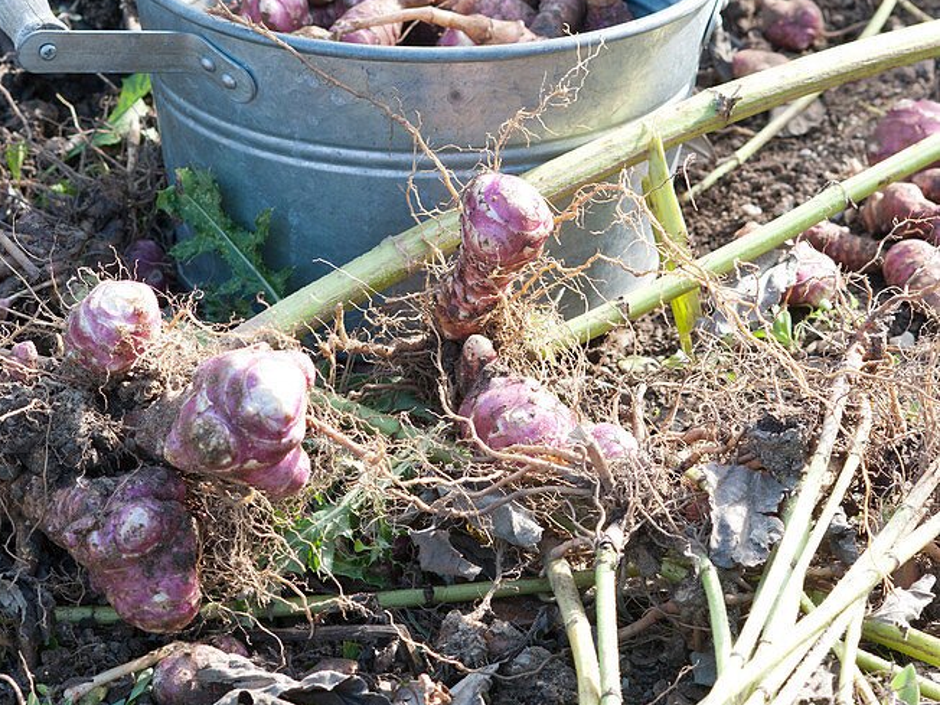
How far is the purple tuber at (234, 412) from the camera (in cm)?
132.9
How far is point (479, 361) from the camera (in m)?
1.567
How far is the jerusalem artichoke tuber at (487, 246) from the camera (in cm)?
148.9
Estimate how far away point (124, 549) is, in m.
1.404
